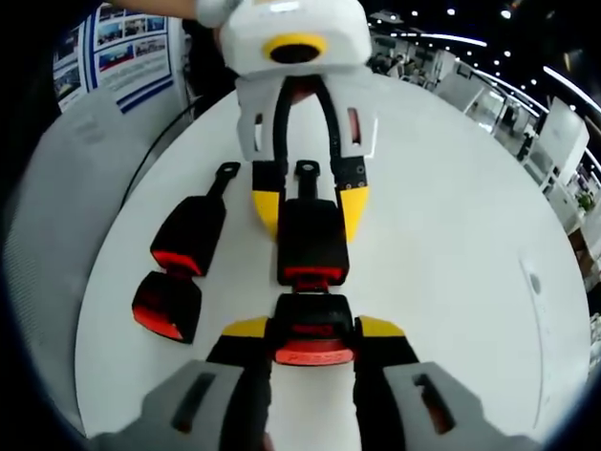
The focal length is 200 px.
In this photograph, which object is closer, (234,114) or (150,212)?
(150,212)

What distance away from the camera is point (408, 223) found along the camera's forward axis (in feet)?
0.64

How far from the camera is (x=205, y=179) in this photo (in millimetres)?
229

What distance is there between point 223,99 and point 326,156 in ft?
1.38

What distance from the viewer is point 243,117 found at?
12.2 centimetres

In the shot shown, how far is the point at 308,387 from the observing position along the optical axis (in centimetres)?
10.1

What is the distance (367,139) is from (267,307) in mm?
136

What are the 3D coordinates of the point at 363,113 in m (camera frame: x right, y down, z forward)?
(0.040, -0.072, 0.111)

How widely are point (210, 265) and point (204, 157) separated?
183mm

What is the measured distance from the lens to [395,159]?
276 mm

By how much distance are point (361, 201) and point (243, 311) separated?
0.12 metres

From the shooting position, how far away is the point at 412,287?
5.85 inches

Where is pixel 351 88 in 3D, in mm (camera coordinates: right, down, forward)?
(31, -86, 102)

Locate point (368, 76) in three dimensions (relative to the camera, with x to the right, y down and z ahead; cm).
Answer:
(4.2, -9.5, 9.7)

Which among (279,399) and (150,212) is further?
(150,212)

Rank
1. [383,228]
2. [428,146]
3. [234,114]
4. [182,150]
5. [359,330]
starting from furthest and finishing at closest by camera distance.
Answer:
[234,114]
[428,146]
[182,150]
[383,228]
[359,330]

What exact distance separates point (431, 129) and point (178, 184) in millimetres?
568

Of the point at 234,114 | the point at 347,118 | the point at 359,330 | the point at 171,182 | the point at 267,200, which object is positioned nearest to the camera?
the point at 359,330

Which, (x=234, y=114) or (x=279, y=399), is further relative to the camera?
(x=234, y=114)

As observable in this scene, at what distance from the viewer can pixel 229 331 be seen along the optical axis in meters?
0.08

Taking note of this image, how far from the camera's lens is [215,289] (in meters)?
0.14

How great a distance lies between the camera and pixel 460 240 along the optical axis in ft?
0.59

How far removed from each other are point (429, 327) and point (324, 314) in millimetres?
98
